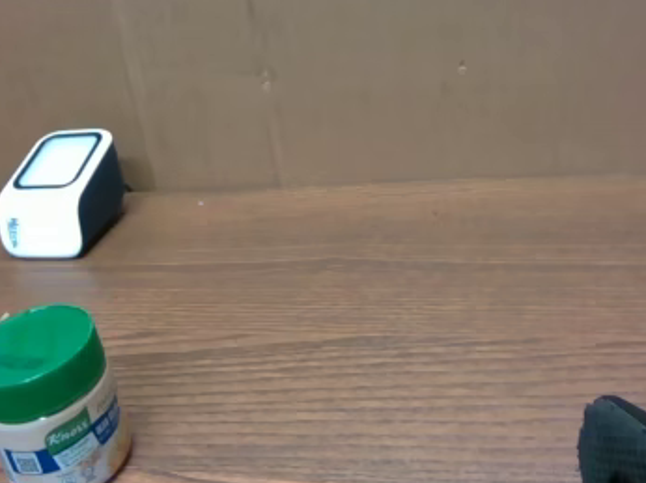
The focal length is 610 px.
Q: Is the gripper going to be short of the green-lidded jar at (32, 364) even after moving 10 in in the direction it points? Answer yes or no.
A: No
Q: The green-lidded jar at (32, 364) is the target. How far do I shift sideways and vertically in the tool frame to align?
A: Left 4.9 in, then down 4.7 in
